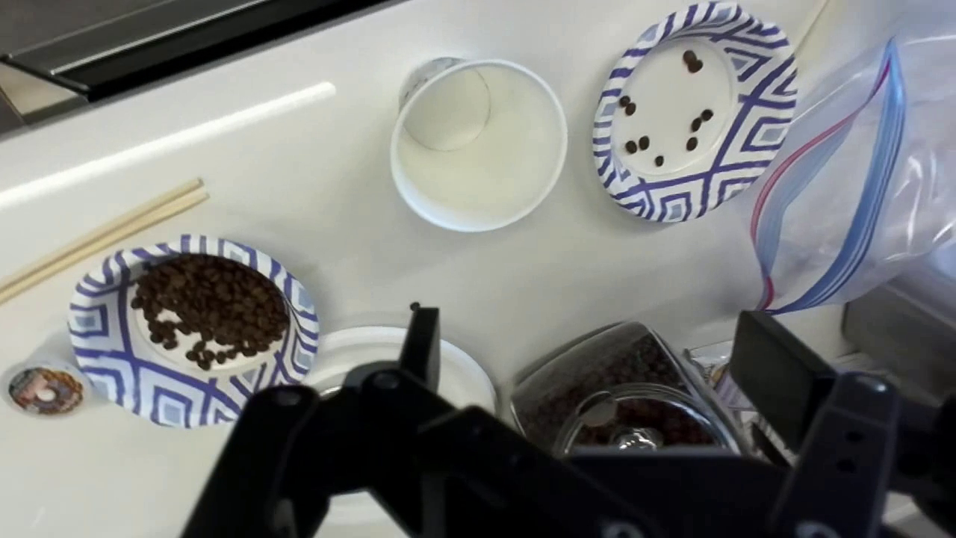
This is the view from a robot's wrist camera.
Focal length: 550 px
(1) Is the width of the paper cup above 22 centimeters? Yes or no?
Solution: no
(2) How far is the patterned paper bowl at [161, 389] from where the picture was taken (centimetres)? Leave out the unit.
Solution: 38.7
